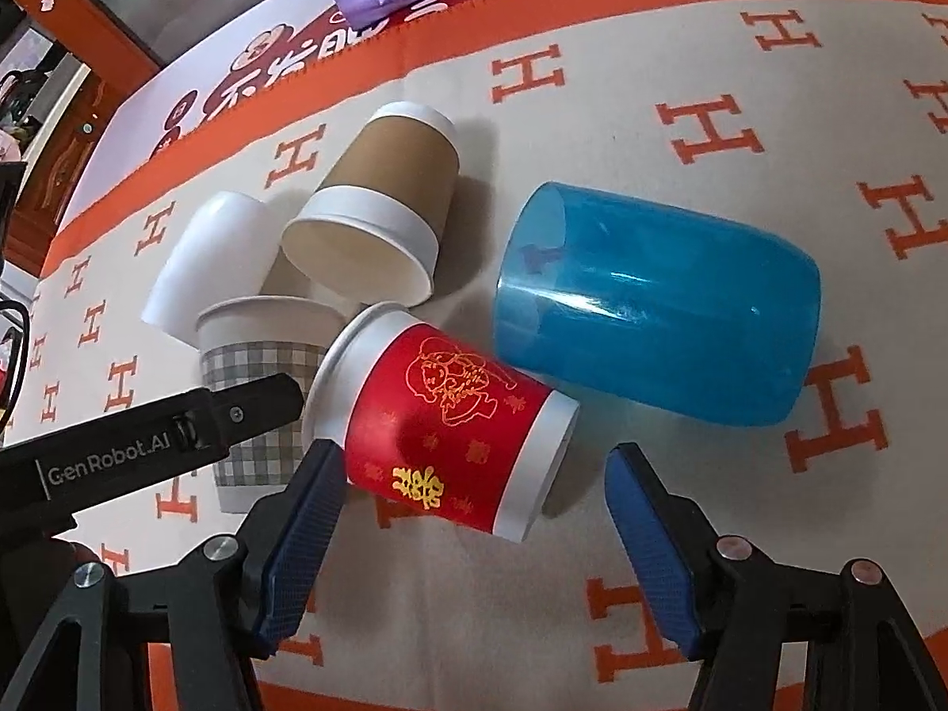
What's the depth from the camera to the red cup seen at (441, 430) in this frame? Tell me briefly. 0.147 m, roughly.
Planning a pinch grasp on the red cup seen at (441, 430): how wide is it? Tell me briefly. Just about 0.058 m.
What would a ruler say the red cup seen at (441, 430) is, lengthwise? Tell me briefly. Roughly 0.083 m at its longest.
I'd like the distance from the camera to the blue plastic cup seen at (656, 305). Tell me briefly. Somewhere near 0.142 m.
